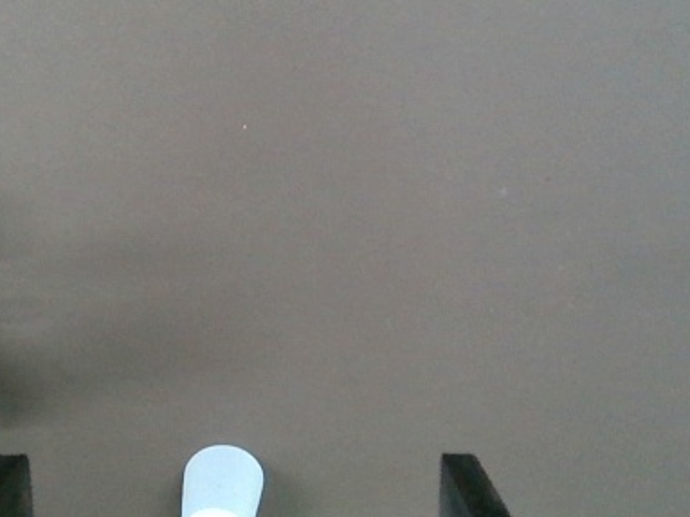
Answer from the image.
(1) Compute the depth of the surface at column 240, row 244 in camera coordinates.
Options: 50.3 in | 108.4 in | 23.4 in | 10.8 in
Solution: 23.4 in
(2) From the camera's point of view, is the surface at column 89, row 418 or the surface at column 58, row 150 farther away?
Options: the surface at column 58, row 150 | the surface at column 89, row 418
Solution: the surface at column 89, row 418
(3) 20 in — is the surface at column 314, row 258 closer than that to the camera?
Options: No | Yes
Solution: No
